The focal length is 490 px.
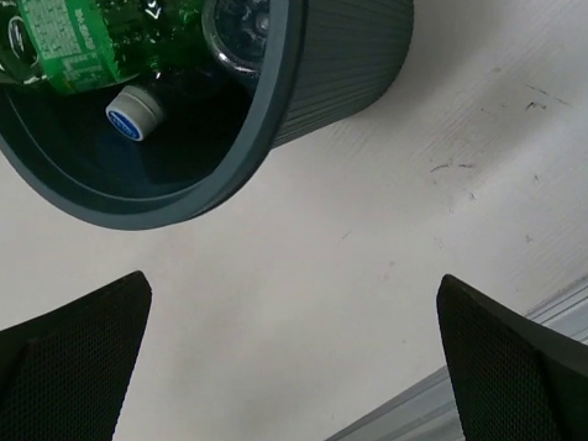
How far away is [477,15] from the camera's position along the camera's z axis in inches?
14.17

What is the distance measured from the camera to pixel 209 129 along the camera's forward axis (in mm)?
363

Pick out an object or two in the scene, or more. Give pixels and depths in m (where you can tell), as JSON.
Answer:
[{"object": "bin", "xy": [337, 36], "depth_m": 0.248}, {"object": "green bottle", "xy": [78, 24]}]

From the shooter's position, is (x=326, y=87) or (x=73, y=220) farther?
(x=73, y=220)

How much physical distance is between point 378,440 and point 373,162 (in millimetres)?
309

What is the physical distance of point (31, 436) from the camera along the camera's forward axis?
89 mm

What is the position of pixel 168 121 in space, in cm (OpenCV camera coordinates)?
(-8.9, -7.0, 34.8)

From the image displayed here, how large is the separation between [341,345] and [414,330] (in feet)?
0.28

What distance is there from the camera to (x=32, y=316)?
2.678 ft

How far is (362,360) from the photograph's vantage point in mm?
504

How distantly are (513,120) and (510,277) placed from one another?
0.13m

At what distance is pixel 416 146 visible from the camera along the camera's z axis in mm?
412

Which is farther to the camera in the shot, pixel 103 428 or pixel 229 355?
pixel 229 355

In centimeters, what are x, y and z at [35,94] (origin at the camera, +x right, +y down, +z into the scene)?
(-16.1, -7.8, 30.6)

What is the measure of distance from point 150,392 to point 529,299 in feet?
1.79

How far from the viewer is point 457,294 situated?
127mm

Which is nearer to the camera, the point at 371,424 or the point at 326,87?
the point at 326,87

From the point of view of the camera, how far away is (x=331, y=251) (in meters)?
0.48
